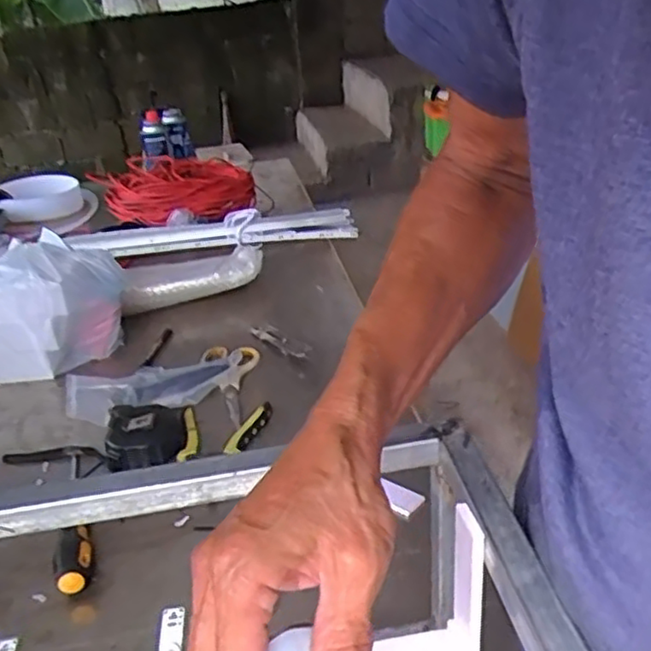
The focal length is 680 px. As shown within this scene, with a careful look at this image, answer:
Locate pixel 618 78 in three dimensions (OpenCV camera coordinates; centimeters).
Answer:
(8.8, -7.4, 20.2)

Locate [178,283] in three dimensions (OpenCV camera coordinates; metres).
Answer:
(-0.226, -0.065, 1.037)

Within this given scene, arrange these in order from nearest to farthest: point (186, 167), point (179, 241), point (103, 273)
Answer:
1. point (103, 273)
2. point (179, 241)
3. point (186, 167)

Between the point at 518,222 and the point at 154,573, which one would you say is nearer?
the point at 518,222

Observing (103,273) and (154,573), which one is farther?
(103,273)

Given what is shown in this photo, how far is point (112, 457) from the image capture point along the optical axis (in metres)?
0.709

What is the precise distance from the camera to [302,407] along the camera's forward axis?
0.805 metres

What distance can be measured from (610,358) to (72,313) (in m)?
0.766

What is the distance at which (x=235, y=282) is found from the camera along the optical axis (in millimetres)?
1059

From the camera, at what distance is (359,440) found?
0.301m

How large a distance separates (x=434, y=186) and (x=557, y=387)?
0.170 metres

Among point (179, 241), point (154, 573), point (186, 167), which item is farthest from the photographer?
point (186, 167)

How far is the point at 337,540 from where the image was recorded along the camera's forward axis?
0.888 feet

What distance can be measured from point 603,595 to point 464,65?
0.255m

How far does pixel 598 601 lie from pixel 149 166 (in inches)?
50.61

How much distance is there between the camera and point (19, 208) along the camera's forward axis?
1353mm

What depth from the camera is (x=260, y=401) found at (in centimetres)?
81.4

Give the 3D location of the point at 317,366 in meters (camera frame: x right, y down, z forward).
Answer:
(-0.011, 0.054, 0.904)

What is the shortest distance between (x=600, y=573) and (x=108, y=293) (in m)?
0.801

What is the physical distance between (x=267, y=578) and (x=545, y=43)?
22.3cm

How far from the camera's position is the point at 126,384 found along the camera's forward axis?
0.795m

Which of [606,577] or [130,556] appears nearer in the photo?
[606,577]

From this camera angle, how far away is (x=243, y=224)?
126.4 cm
